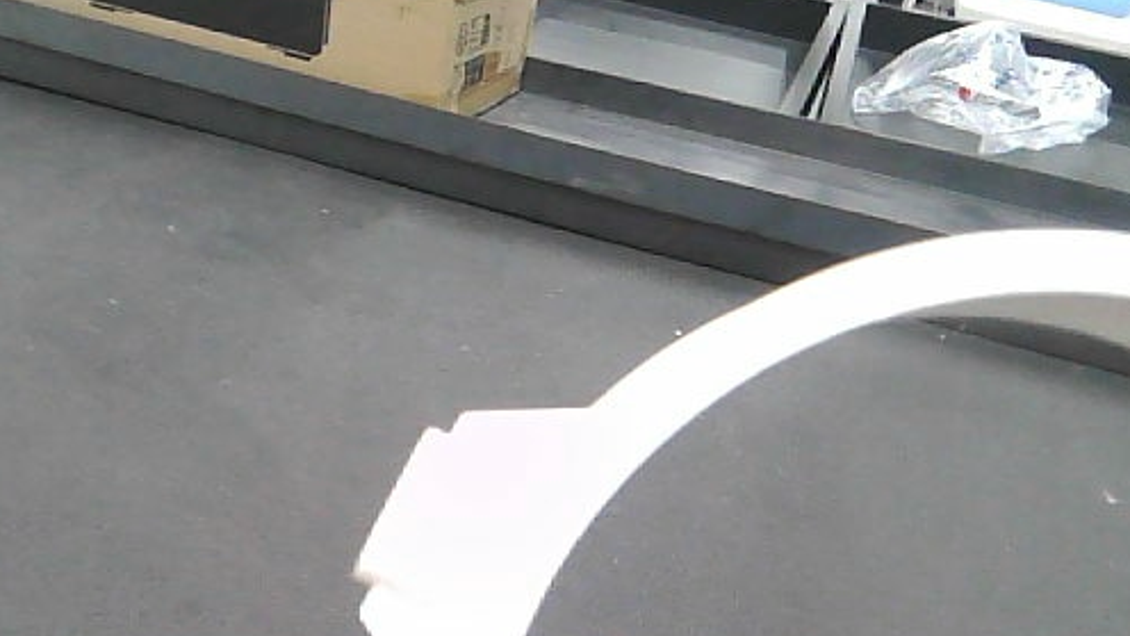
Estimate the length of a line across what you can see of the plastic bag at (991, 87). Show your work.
Real size ≈ 28.8 cm
Opposite edges: (899, 58), (1105, 124)
Apparent size = √((1105 − 899)² + (124 − 58)²) = 216 px
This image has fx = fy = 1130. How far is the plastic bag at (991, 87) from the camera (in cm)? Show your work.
Depth = focal length × real size ÷ apparent size = 1130 × 28.8 ÷ 216 = 150.7 cm
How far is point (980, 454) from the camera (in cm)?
80.0
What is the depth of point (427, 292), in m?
0.883
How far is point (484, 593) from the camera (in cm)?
11.1
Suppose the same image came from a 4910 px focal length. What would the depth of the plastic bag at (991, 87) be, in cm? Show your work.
Depth = focal length × real size ÷ apparent size = 4910 × 28.8 ÷ 216 = 654.7 cm
